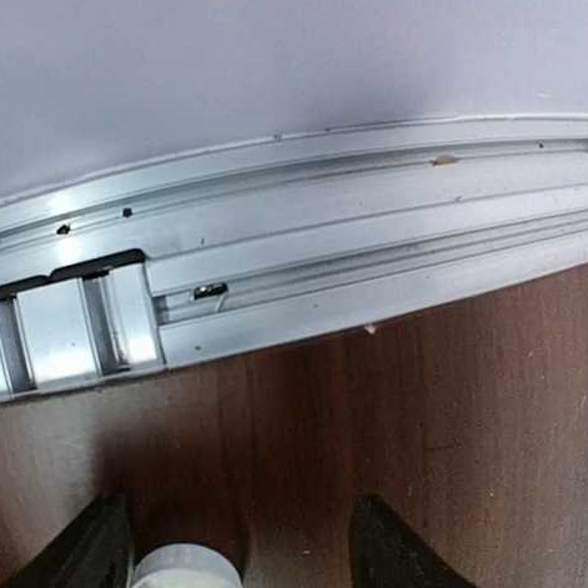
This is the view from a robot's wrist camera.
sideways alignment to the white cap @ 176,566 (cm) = left 1.5
